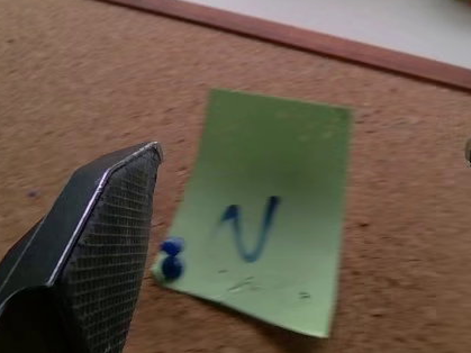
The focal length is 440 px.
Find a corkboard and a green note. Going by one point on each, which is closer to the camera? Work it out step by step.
Corkboard: pixel (25, 81), depth ≈ 19.7 cm
Green note: pixel (257, 222), depth ≈ 14.5 cm
Comparison: 14.5 < 19.7
Closer to the camera: green note
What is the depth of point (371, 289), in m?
0.131
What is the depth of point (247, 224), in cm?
14.5
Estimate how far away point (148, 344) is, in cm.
11.6
